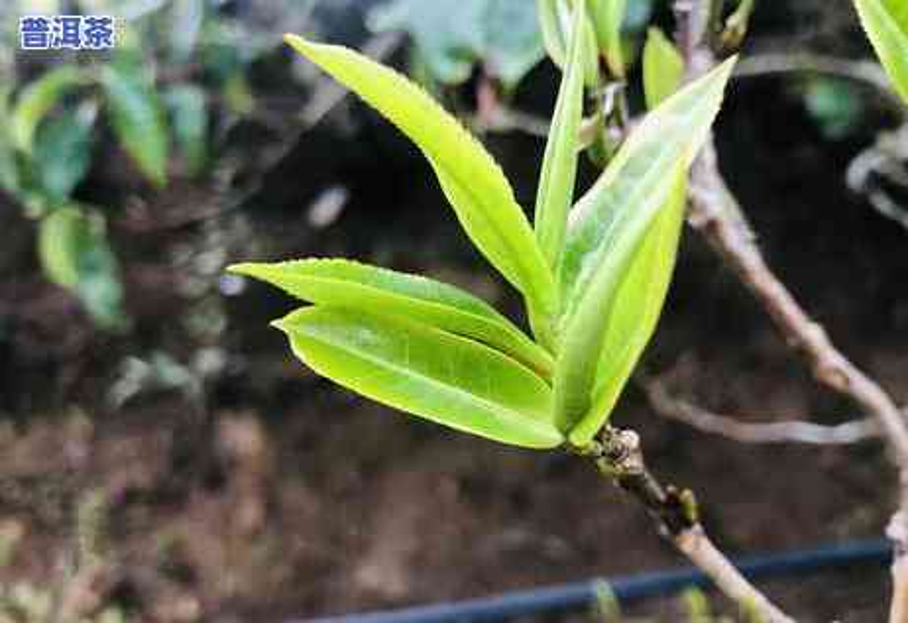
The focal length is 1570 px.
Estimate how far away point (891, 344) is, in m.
0.47
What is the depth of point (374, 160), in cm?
47.6
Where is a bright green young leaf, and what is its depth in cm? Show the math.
Location: (622, 230)
Endpoints: (559, 427), (728, 61)
Apparent size = sqrt((728 - 559)^2 + (427 - 61)^2) = 403 px
Physical size: about 5.7 cm
Depth = focal length * physical size / apparent size = 1570 * 5.7 / 403 = 22.2 cm
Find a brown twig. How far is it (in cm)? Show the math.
Location: (755, 429)
Endpoints: (649, 403), (877, 437)
Apparent size = sqrt((877 - 649)^2 + (437 - 403)^2) = 231 px
Physical size: about 6.5 cm
Depth = focal length * physical size / apparent size = 1570 * 6.5 / 231 = 44.2 cm
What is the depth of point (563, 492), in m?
0.47
